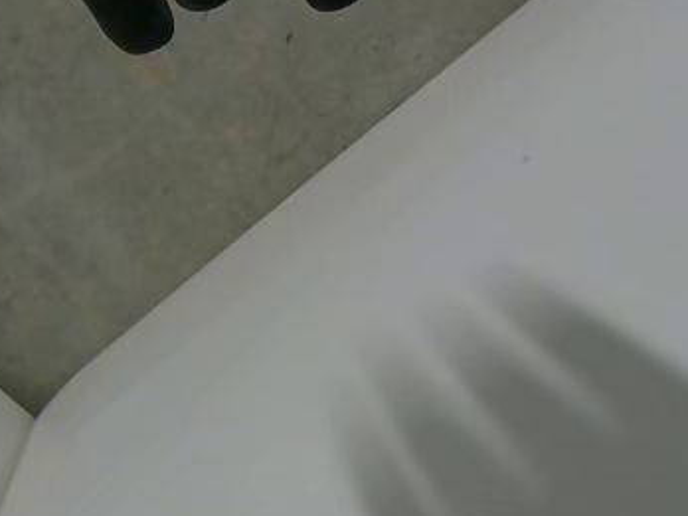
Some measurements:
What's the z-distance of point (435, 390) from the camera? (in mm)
270 mm.
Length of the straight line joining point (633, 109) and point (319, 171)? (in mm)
364 mm.
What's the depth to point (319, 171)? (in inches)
26.3 in.
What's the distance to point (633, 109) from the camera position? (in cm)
33.7 cm.
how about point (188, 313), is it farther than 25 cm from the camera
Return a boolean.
True
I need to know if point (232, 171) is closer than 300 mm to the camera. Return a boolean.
False
